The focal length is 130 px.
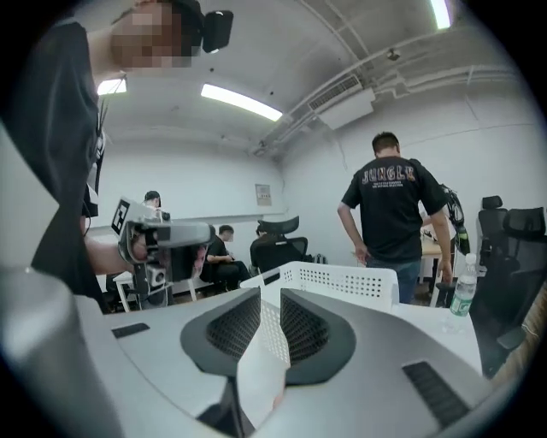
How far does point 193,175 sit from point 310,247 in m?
3.073

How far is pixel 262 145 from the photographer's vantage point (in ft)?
8.559

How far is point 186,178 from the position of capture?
2.198 metres

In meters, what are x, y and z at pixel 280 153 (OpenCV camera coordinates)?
(0.284, -2.009, 3.402)

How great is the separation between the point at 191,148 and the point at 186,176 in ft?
2.141

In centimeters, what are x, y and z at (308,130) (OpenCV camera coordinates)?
(85.9, -211.6, 248.9)

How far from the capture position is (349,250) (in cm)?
233.6

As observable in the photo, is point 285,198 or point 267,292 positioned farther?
point 285,198

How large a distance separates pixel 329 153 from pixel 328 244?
1.974 m

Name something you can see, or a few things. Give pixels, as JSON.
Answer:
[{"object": "black T-shirt", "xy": [392, 214]}]

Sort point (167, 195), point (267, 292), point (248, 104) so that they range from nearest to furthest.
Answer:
point (267, 292)
point (248, 104)
point (167, 195)

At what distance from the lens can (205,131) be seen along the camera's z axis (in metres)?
1.978

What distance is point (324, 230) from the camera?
9.114 ft

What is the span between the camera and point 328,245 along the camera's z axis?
2.720 metres

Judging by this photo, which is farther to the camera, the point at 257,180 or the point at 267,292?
the point at 257,180

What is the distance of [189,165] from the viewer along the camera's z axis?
2.224 m

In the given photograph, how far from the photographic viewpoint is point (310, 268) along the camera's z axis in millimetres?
443

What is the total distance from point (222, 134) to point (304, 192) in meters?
2.243
